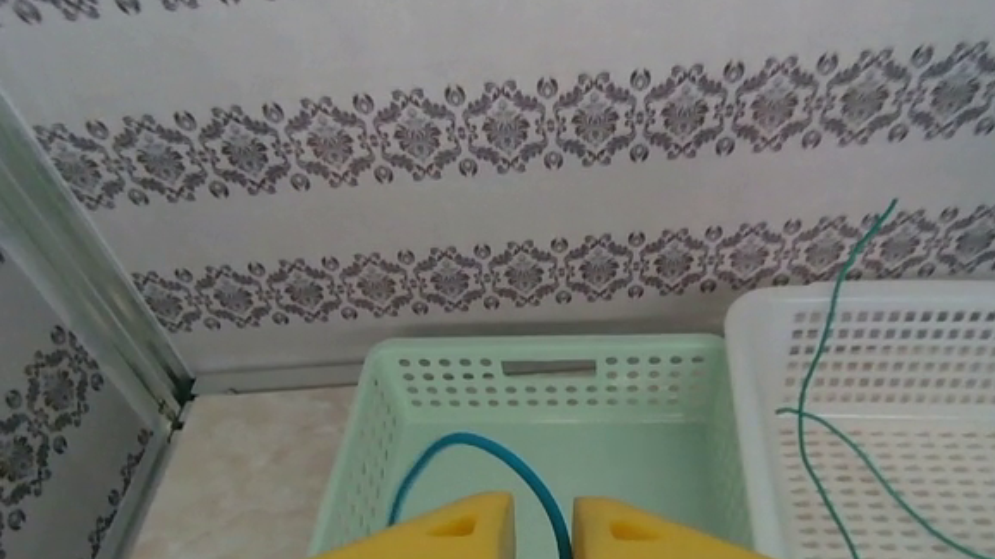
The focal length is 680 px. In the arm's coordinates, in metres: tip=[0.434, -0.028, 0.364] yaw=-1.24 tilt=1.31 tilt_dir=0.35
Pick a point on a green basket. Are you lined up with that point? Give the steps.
Green basket: pixel (551, 362)
Going straight down, the gripper lands: below the picture
Gap right in the picture ≈ -0.010 m
Gap up in the picture ≈ 0.277 m
Picture right, in the arm's axes = (cos(yaw), sin(yaw)) = (cos(-1.24), sin(-1.24)) = (0.325, -0.946)
Picture up, in the arm's axes = (-sin(yaw), cos(yaw)) = (0.946, 0.325)
Move = gap right × picture right + gap up × picture up = -0.010 × (0.325, -0.946) + 0.277 × (0.946, 0.325) = (0.259, 0.099) m
Goal = tip + move = (0.434, -0.028) + (0.259, 0.099) = (0.693, 0.071) m
Distance to move = √(0.259² + 0.099²) = 0.277 m
Lined up (within 0.02 m)? 0.277 ≥ 0.02, so no
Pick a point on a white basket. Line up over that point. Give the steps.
White basket: pixel (758, 327)
Going straight down, the gripper lands: below the picture
Gap right in the picture ≈ 0.129 m
Gap up in the picture ≈ 0.275 m
Picture right, in the arm's axes = (cos(yaw), sin(yaw)) = (cos(-1.24), sin(-1.24)) = (0.325, -0.946)
Picture up, in the arm's axes = (-sin(yaw), cos(yaw)) = (0.946, 0.325)
Move = gap right × picture right + gap up × picture up = 0.129 × (0.325, -0.946) + 0.275 × (0.946, 0.325) = (0.302, -0.033) m
Goal = tip + move = (0.434, -0.028) + (0.302, -0.033) = (0.736, -0.061) m
Distance to move = √(0.302² + (-0.033)²) = 0.304 m
Already lined up (within 0.02 m)? 0.304 ≥ 0.02, so no
